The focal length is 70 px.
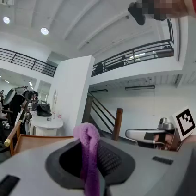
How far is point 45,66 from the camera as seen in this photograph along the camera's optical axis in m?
3.28

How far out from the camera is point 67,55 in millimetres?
4148

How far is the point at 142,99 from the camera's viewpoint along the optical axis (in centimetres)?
251.3

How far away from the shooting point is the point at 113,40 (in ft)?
12.25

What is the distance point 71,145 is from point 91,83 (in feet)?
10.21

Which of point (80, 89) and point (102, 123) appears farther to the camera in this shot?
point (102, 123)

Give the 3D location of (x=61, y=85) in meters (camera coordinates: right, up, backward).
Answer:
(-1.045, 0.387, -1.835)

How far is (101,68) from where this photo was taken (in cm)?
311.8

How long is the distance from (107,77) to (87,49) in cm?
368.4

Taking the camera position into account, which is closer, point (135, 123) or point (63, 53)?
point (135, 123)

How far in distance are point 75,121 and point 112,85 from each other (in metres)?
2.72

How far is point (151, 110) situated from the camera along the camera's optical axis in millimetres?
2170

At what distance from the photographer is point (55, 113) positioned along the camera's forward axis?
3.316 ft

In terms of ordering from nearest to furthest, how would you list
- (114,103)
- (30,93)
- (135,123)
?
(30,93), (135,123), (114,103)

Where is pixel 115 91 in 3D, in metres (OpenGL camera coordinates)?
(0.864, 0.305, -3.365)

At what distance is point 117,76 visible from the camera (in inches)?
88.36

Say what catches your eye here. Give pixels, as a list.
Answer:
- cloth (86, 140)

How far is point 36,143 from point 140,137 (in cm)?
67.1
